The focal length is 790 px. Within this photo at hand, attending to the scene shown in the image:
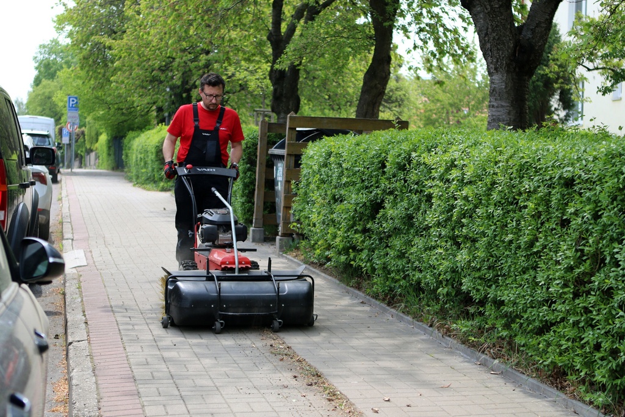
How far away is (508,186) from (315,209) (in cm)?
455

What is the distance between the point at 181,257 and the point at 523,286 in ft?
12.7

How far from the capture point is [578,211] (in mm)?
4816

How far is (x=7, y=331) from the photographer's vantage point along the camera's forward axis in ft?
8.41

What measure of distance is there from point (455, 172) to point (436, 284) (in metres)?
1.06

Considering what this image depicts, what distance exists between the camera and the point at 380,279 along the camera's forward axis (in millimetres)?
7910

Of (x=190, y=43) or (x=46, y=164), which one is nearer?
(x=46, y=164)

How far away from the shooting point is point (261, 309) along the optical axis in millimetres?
6641

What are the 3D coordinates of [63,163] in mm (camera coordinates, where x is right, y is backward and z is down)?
(-22801, -71938, -4130)

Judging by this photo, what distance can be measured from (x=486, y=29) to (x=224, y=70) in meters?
22.2

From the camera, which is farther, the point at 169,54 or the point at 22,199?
the point at 169,54

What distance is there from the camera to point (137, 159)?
32.6 m

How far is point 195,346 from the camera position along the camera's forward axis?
6.25 meters

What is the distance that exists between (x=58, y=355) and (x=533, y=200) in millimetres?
3926

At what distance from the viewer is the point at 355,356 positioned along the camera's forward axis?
6082mm

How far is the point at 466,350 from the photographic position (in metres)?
6.18

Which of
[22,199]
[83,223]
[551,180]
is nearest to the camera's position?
[551,180]

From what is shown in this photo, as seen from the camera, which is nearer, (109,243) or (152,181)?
(109,243)

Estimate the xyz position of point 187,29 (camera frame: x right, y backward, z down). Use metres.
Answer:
(-2.86, -17.92, -4.07)

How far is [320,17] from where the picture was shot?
17.5 meters

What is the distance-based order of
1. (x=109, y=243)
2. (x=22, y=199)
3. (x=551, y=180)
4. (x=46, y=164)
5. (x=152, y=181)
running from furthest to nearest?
(x=152, y=181) → (x=109, y=243) → (x=46, y=164) → (x=22, y=199) → (x=551, y=180)

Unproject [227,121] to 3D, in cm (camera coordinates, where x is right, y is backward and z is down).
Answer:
(-86, -796, -88)

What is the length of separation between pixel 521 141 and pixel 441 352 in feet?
5.90
